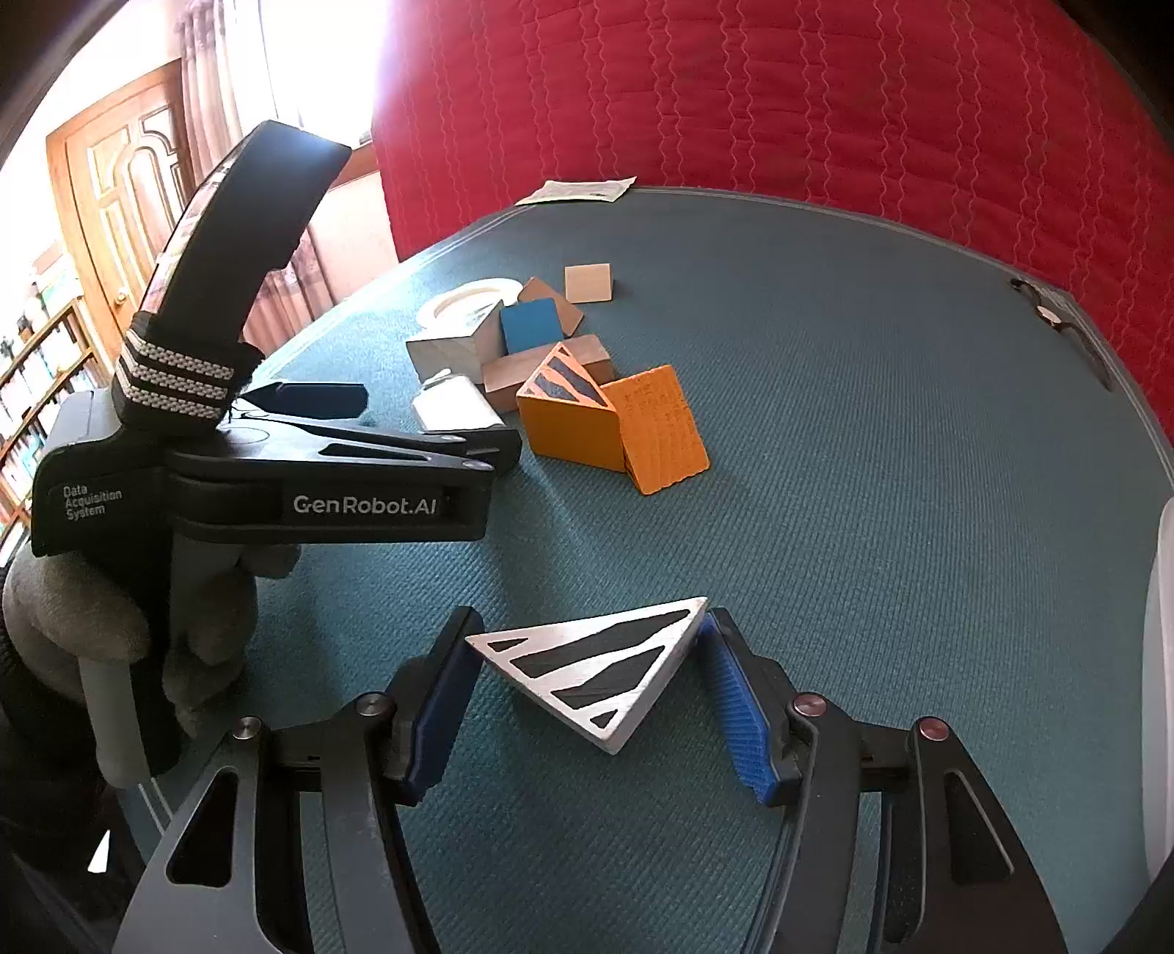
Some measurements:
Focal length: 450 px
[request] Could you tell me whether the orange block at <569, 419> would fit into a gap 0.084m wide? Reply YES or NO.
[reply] YES
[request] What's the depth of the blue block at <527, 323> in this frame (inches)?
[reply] 8.8
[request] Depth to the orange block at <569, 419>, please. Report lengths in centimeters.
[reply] 16.2
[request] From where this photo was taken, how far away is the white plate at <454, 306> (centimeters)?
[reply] 25.7
